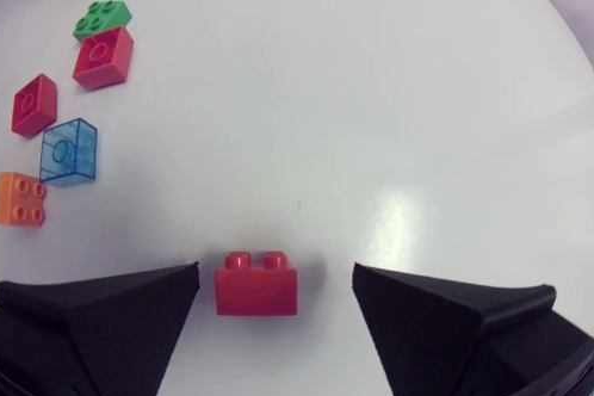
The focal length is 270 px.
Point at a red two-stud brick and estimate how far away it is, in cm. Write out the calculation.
Position in the image: (257, 286)
Endpoints: (215, 283), (296, 283)
Size in the image = 296 - 215 = 81 px
Physical size: about 3.1 cm
Depth = focal length * physical size / size in the image = 270 * 3.1 / 81 = 10.3 cm
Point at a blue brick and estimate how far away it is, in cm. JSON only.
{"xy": [68, 148], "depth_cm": 11.1}
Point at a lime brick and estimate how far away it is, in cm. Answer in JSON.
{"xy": [107, 13], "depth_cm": 12.3}
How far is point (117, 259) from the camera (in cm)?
12.7
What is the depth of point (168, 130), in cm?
13.6
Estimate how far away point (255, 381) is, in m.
0.12
